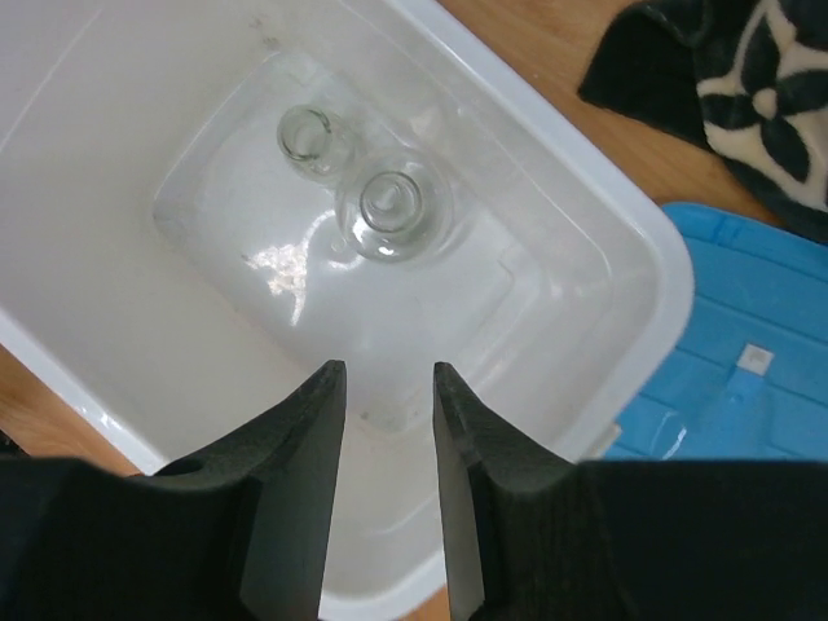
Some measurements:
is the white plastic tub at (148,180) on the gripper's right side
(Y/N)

N

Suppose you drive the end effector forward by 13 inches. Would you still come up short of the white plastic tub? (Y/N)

N

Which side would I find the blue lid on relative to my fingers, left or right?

right

